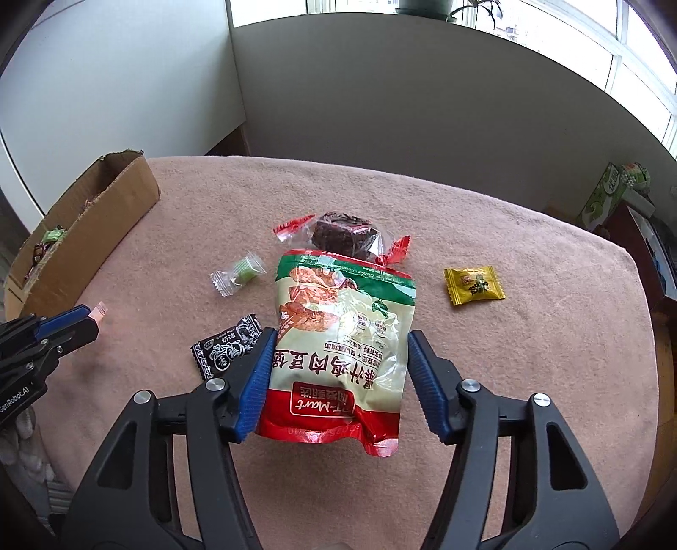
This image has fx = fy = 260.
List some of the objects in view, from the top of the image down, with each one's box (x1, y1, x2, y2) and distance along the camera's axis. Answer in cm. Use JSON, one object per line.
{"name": "clear red wrapped snack", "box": [274, 212, 410, 265], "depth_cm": 17.0}
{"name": "black candy packet", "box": [311, 212, 387, 262], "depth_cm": 17.0}
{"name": "yellow candy packet", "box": [444, 266, 506, 305], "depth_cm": 16.9}
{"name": "black candy packet", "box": [191, 314, 262, 381], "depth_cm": 14.2}

